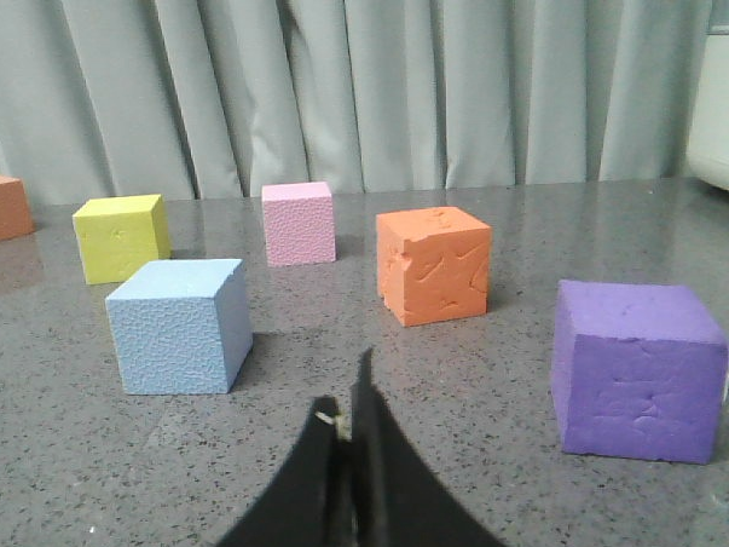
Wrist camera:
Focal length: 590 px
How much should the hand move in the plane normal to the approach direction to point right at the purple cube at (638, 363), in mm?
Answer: Shift 118 mm to the right and 48 mm down.
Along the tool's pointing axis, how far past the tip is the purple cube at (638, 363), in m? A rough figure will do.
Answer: It's 0.12 m.
